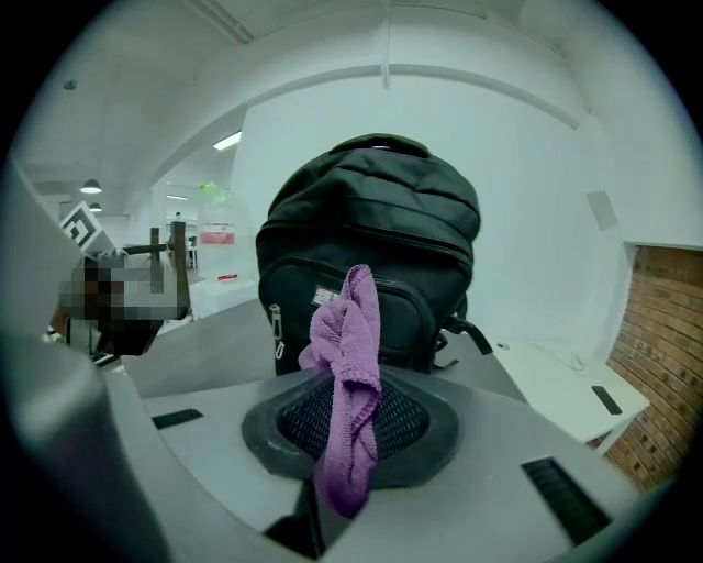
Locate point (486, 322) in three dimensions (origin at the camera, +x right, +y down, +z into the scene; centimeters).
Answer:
(63.4, 19.4, 66.4)

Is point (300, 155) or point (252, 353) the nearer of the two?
point (252, 353)

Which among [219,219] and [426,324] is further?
[219,219]

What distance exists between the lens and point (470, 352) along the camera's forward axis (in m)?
0.540

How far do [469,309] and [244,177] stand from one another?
1.515 meters

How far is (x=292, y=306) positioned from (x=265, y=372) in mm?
336

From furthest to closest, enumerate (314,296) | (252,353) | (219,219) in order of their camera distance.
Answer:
(219,219), (252,353), (314,296)

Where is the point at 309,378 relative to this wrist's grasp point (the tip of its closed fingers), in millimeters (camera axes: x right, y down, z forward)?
(-18, 1, -23)

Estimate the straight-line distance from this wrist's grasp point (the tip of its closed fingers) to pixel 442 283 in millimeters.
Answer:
106

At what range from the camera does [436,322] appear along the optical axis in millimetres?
146

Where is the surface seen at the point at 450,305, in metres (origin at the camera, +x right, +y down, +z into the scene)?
(0.090, 0.021, 0.141)

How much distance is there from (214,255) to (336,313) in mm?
895

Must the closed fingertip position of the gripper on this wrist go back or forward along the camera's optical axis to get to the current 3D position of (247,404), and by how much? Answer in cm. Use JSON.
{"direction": "back", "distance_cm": 5.6}

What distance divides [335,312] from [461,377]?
53.4cm

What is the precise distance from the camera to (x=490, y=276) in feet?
2.073

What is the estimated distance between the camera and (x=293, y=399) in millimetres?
62

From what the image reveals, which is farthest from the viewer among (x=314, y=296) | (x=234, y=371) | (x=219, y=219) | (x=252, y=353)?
(x=219, y=219)

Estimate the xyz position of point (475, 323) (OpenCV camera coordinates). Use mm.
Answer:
(578, 198, 680)

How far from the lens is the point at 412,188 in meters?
0.159

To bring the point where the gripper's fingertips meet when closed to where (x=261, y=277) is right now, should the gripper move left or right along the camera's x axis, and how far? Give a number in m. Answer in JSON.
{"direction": "left", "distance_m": 0.106}

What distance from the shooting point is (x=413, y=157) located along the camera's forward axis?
16.0 cm

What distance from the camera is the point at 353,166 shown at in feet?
0.536

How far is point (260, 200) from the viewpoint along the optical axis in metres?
0.857

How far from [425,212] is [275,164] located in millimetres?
1045

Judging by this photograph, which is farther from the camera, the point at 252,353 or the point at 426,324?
the point at 252,353

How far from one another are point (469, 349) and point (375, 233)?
675 mm

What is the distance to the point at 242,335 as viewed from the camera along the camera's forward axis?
51.7 centimetres
